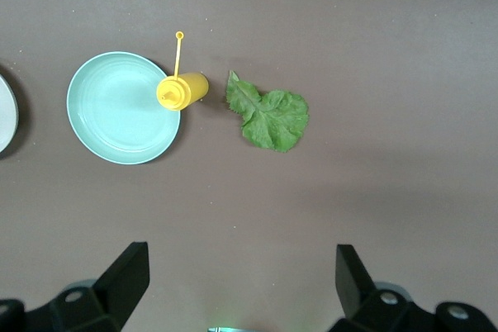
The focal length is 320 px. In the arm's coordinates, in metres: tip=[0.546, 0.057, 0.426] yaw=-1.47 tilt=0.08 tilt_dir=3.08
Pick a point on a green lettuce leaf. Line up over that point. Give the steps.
Green lettuce leaf: pixel (274, 116)
Where the gripper would land: (260, 124)
Gap right in the picture: about 0.025 m
Gap up in the picture: about 0.013 m
Picture right, in the arm's axes = (cos(yaw), sin(yaw)) = (cos(-1.47), sin(-1.47)) = (0.101, -0.995)
Picture up, in the arm's axes = (-sin(yaw), cos(yaw)) = (0.995, 0.101)
Move = gap right * picture right + gap up * picture up = 0.025 * (0.101, -0.995) + 0.013 * (0.995, 0.101) = (0.015, -0.024) m
Goal = tip + move = (0.546, 0.057) + (0.015, -0.024) = (0.561, 0.033) m
Distance to move = sqrt(0.015^2 + (-0.024)^2) = 0.028 m
Lined up before moving (within 0.02 m)? 0.028 >= 0.02, so no
